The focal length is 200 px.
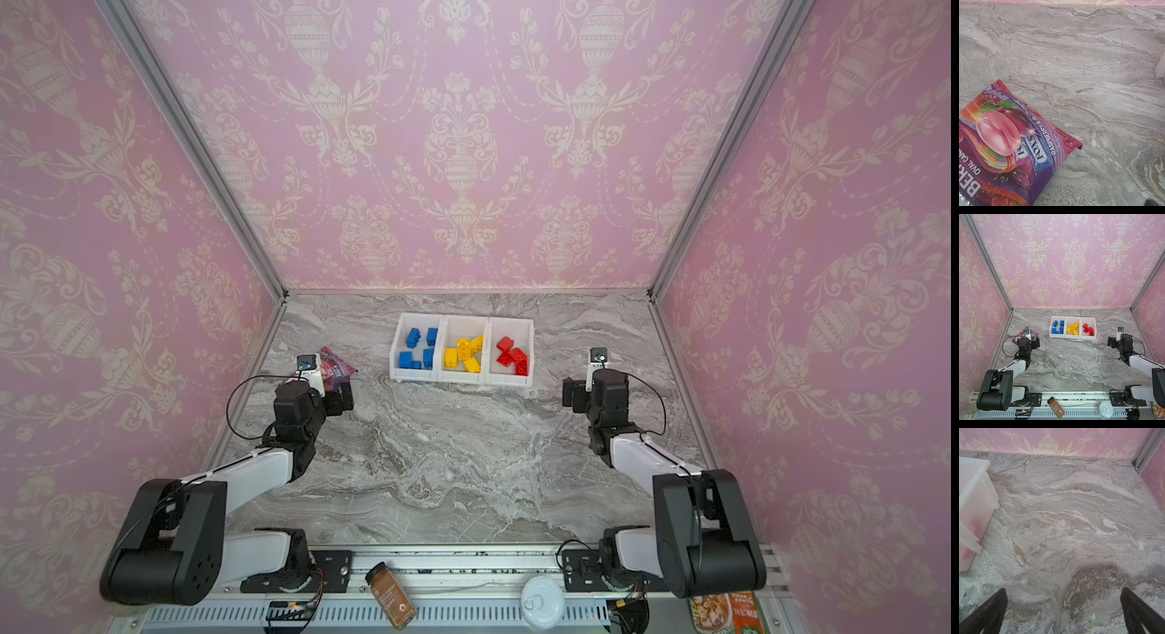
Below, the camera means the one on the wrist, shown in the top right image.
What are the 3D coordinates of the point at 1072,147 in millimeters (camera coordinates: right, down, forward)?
(10, 41, 206)

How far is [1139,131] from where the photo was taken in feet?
0.791

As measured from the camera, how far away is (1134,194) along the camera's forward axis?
0.657 ft

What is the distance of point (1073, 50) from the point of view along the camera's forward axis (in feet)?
1.061

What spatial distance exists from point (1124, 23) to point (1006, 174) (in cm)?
31.9

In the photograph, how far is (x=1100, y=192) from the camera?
0.200 meters

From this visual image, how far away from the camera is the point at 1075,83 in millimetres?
282

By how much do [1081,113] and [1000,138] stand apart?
106 millimetres

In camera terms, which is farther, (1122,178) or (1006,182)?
(1122,178)

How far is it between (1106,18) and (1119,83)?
157mm

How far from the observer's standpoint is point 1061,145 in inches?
7.79

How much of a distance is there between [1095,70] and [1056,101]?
7.8 cm

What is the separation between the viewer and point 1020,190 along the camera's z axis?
6.80 inches

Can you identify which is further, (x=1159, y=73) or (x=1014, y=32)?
(x=1014, y=32)

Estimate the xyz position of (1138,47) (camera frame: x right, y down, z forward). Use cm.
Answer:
(11.9, -8.3, 33.3)

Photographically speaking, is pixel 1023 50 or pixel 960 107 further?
pixel 1023 50

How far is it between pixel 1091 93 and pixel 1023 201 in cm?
15.0

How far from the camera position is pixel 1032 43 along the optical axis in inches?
13.03

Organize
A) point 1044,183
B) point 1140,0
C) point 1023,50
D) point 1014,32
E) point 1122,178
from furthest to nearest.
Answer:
point 1140,0
point 1014,32
point 1023,50
point 1122,178
point 1044,183

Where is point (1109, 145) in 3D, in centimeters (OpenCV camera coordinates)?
(5.0, 4.3, 22.9)

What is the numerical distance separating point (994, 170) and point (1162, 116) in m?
0.199

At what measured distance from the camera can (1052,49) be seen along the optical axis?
0.324 metres

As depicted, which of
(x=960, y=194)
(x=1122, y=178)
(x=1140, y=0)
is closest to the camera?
(x=960, y=194)
